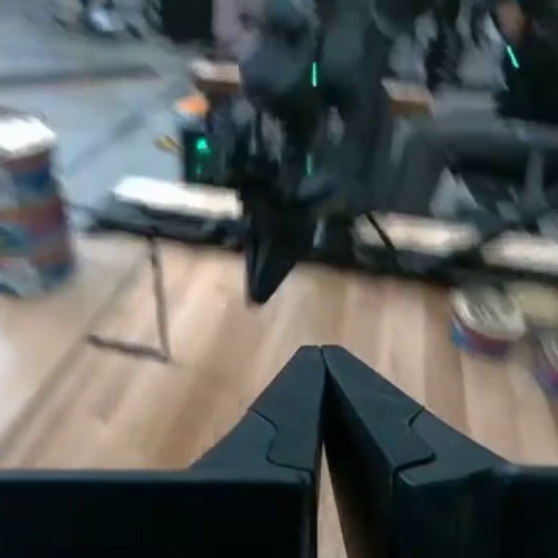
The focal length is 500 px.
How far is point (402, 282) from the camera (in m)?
0.72
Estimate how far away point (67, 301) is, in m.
0.42
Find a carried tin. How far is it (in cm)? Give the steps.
Location: (487, 316)
Endpoints: (453, 322), (524, 322)
Apparent size = 524 - 453 = 71 px
Physical size: about 8.3 cm
Distance from the camera = focal length * physical size / apparent size = 500 * 8.3 / 71 = 58.5 cm
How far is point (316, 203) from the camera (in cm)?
43.4
